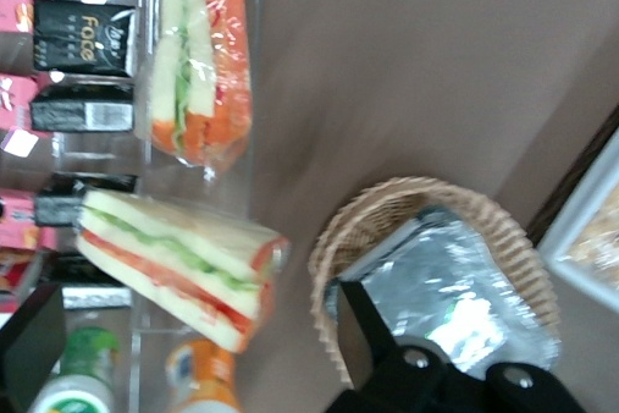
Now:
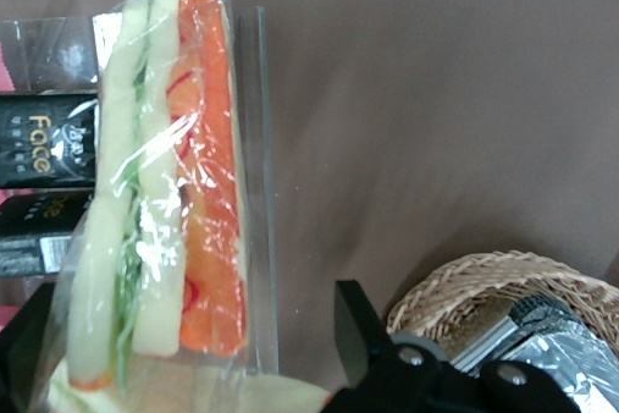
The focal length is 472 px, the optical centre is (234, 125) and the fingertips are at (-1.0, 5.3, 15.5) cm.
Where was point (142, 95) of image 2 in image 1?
out of view
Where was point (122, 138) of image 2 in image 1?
[176, 10]
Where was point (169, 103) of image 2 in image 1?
out of view
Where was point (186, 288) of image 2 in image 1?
[215, 94]
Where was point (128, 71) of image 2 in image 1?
out of view
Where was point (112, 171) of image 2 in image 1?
[171, 26]
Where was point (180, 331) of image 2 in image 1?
[213, 108]
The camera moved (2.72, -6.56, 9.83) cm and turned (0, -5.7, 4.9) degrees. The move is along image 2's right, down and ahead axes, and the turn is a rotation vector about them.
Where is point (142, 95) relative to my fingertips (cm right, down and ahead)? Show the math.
Same point in image 1: out of view, so can't triangulate
Estimated depth ~ 17.0 cm
Right of the camera = (x - centre x) * depth / focal length = (142 - 234) * 17.0 / 472 = -3.3 cm
Down from the camera = (y - centre y) * depth / focal length = (95 - 125) * 17.0 / 472 = -1.1 cm
Offset = (right, down, depth) - fingertips = (-3.3, -1.1, 17.0) - (-1.0, 5.3, 15.5) = (-2.3, -6.4, 1.5) cm
Between the fingers? no
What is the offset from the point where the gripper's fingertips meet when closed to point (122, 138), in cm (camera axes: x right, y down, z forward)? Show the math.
Same point in image 1: (176, 10)
Lens distortion: small
With the camera's turn undone = (176, 10) rotated by (0, 5.7, -4.9) degrees = (214, 14)
Shift in y = 14 - 138 = -124 px
Pixels from centre = 14 - 125 = -111 px
Depth = (focal length * move down - pixels from centre * move ahead) / shift = (472 * (-6.56) - (-111) * 9.83) / (-124) = (-3096.32 - (-1091.13)) / (-124) = -2005.19 / (-124) = 16.2 cm
Right of the camera = (x - centre x) * depth / focal length = (122 - 234) * 16.2 / 472 = -3.8 cm
Down from the camera = (y - centre y) * depth / focal length = (138 - 125) * 16.2 / 472 = 0.4 cm
Offset = (right, down, depth) - fingertips = (-3.8, 0.4, 16.2) - (-1.0, 5.3, 15.5) = (-2.8, -4.9, 0.7) cm
Between the fingers? no
